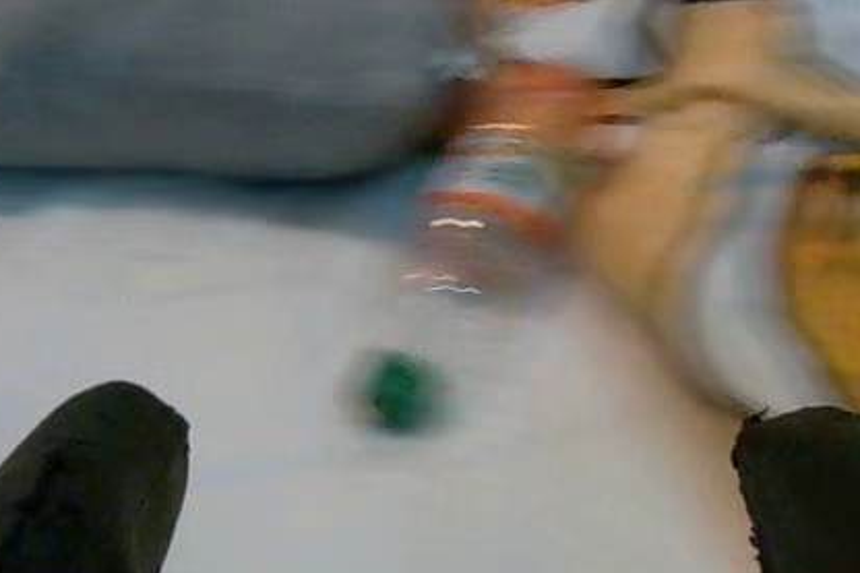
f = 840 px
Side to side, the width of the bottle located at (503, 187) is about 5.9 cm.
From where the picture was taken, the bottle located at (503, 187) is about 34.1 cm away.
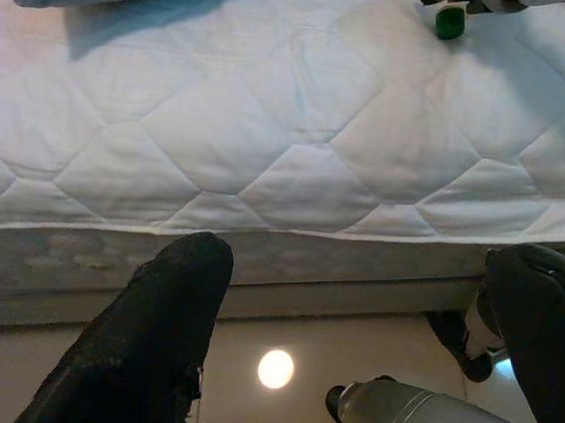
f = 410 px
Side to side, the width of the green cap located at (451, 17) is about 2.7 cm.
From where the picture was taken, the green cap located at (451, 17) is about 39.2 cm away.
